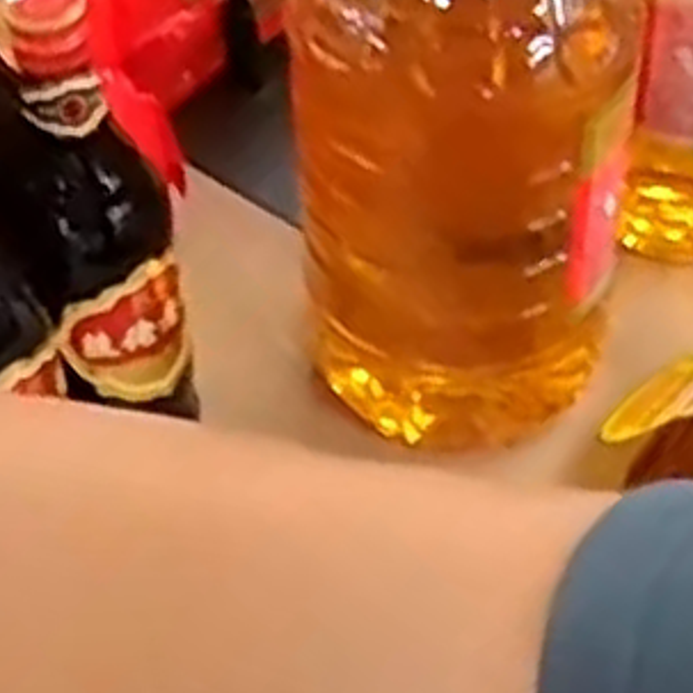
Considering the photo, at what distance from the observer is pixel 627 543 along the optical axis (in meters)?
0.241

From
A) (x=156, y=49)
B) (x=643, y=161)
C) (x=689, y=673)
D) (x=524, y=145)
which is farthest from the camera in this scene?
(x=156, y=49)

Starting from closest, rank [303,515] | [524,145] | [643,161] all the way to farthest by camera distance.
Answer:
[303,515], [524,145], [643,161]

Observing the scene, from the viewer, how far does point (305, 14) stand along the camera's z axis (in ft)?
2.050

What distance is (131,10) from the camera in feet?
2.492

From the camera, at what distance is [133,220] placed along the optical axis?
619 millimetres

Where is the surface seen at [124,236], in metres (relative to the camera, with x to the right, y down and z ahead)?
(-0.092, -0.046, 0.619)

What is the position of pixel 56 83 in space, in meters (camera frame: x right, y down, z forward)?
(-0.110, -0.101, 0.565)

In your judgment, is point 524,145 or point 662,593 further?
point 524,145

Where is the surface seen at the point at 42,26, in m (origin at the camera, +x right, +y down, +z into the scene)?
(-0.111, -0.118, 0.543)

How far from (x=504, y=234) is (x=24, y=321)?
0.201 m

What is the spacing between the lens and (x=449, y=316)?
65.0 centimetres

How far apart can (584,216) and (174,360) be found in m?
0.195

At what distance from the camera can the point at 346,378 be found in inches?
27.58

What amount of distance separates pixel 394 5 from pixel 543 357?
19.1 cm

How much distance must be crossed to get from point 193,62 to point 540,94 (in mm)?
357

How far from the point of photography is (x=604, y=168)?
0.604 meters

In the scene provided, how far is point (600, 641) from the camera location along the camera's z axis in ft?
0.775

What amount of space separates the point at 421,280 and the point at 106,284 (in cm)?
13.4

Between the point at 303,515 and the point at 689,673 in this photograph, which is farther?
the point at 303,515

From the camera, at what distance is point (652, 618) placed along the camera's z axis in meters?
0.232

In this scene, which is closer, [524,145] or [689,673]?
[689,673]

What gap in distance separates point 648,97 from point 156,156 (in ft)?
0.867
